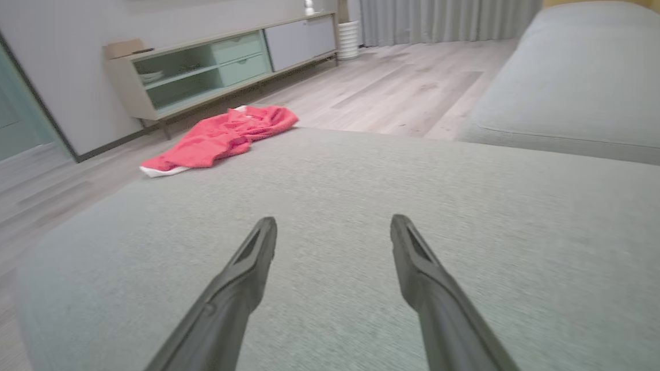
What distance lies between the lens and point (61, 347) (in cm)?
23.1

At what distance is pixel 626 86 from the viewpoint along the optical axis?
1.585 ft

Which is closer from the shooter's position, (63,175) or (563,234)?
(563,234)

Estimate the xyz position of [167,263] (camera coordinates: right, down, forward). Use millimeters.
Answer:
(-159, 76, 271)

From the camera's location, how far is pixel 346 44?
124.81 inches

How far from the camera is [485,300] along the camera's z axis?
0.174 meters

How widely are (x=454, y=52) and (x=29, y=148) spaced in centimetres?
374.9

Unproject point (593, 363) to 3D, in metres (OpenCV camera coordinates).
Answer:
(0.137, 0.092, 0.135)

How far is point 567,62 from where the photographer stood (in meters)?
0.657

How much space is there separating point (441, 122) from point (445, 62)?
4.513 feet

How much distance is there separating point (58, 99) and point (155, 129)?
54.4cm

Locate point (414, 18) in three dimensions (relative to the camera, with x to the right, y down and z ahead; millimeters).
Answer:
(996, -1978, 3441)

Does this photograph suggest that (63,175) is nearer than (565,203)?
No

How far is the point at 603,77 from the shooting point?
1.744 feet

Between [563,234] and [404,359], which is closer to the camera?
[404,359]

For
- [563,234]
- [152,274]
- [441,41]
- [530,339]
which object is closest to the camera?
[530,339]

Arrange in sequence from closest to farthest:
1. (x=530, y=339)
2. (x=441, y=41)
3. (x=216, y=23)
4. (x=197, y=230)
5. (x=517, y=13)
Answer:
(x=530, y=339) → (x=197, y=230) → (x=216, y=23) → (x=517, y=13) → (x=441, y=41)

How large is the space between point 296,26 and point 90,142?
1.756 metres

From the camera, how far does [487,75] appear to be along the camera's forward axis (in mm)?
1960

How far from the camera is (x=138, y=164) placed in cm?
154.5

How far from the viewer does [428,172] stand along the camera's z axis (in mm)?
316

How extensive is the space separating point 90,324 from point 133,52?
6.599ft

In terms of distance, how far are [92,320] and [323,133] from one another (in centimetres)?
39.9
